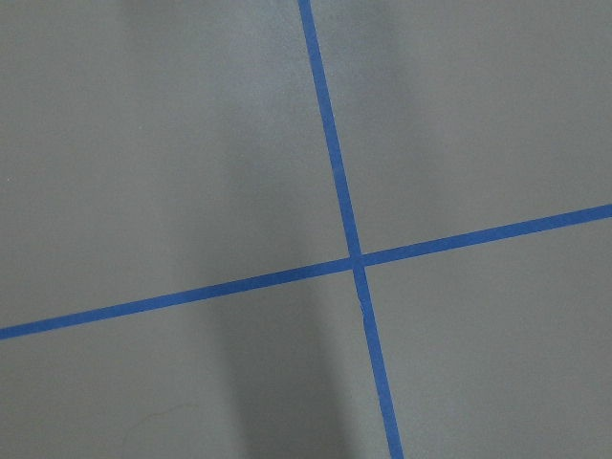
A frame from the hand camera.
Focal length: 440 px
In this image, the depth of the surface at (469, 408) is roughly 13.7 inches.
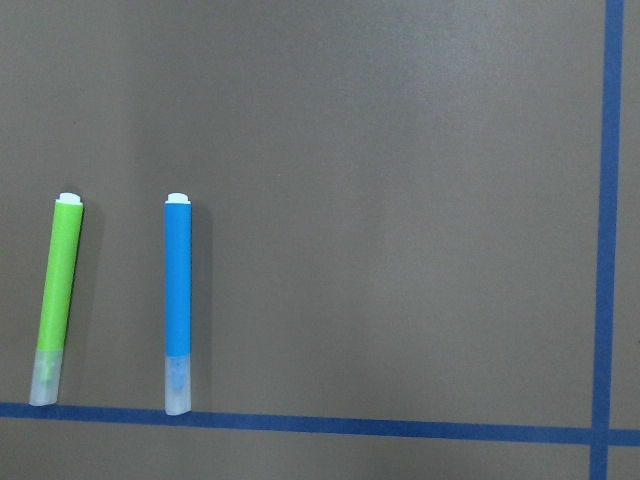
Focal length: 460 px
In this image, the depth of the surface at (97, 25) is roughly 11.5 inches.
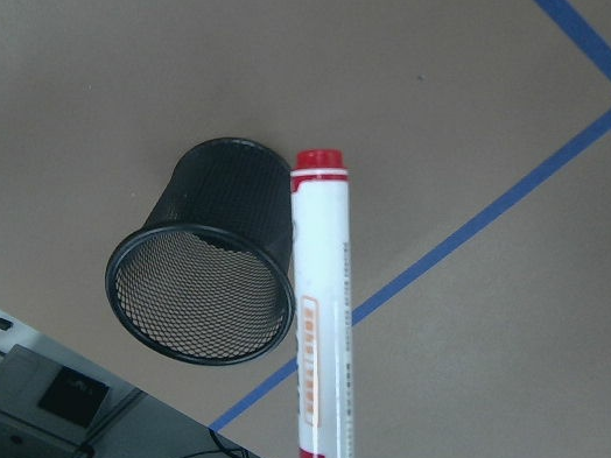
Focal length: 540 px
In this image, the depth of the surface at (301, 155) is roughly 5.1 inches.
